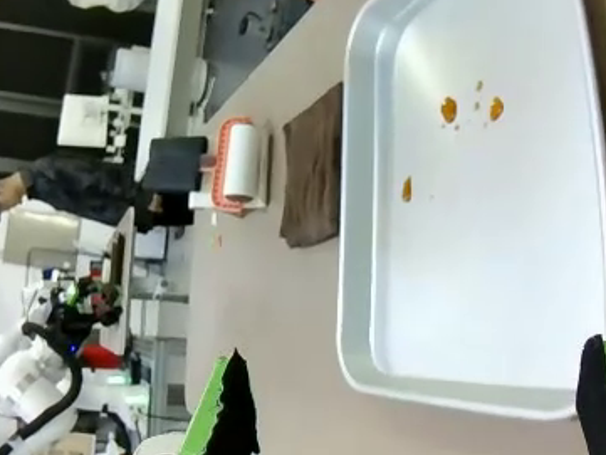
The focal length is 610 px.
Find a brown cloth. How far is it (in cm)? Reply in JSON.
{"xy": [314, 131], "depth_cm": 69.0}
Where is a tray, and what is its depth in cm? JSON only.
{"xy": [479, 282], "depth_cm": 40.0}
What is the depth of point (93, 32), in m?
6.077
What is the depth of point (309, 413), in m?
0.625
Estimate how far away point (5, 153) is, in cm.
561.9
